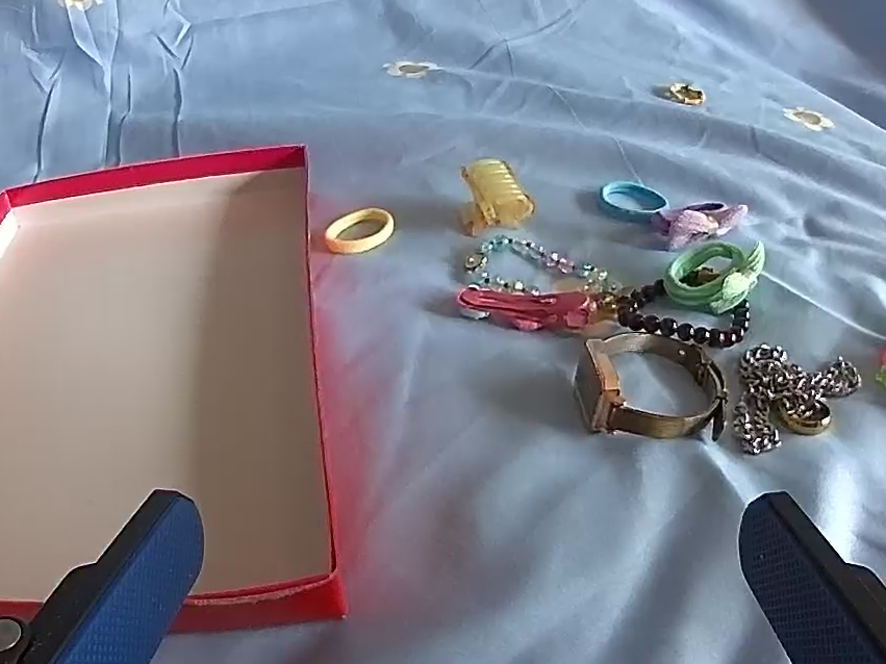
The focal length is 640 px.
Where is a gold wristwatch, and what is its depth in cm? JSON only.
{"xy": [603, 407], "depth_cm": 22.6}
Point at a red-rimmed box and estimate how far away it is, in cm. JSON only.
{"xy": [117, 336], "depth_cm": 27.5}
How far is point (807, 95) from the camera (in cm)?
52.9
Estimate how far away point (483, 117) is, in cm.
42.8
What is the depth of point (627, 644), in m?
0.162
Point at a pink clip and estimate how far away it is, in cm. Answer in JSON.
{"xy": [556, 308], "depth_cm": 27.9}
